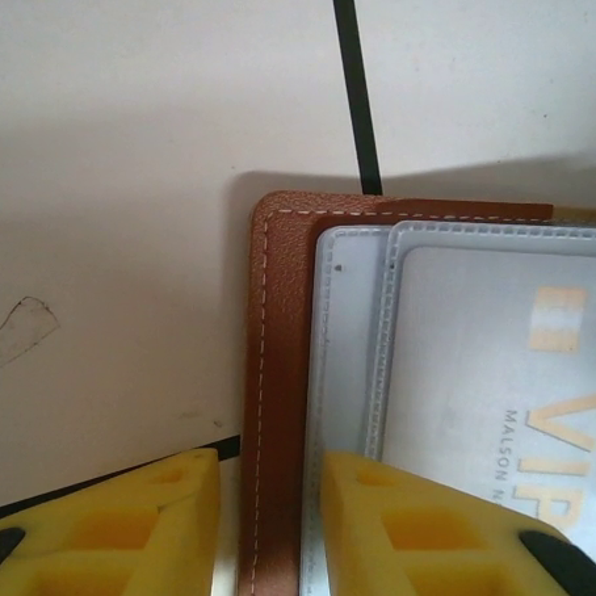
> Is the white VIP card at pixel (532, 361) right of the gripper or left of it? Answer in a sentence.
To bring the tool in line with the white VIP card at pixel (532, 361), nudge it right.
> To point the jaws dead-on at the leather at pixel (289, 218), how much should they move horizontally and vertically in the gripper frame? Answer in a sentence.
Aligning the claw with the leather at pixel (289, 218) in the gripper's frame takes 0.3 centimeters to the right and 4.4 centimeters up.
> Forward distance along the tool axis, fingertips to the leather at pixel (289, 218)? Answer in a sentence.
The forward distance from the fingertips along the gripper's axis to the leather at pixel (289, 218) is 1.4 centimeters.
